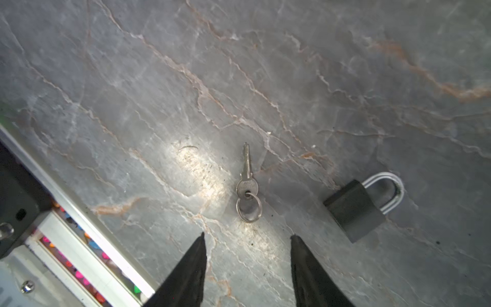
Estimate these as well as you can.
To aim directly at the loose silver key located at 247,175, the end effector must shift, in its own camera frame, up.
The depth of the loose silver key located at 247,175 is 0.13 m.
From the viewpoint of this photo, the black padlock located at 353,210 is 0.12 m away.
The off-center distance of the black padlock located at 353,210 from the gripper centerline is 0.07 m to the right.
